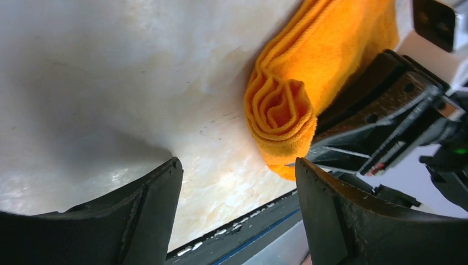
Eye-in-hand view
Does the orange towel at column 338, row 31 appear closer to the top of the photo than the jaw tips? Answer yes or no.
yes
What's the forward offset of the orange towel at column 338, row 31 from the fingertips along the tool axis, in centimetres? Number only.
8.5
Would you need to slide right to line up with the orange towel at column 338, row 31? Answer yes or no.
yes
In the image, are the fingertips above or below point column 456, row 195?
above
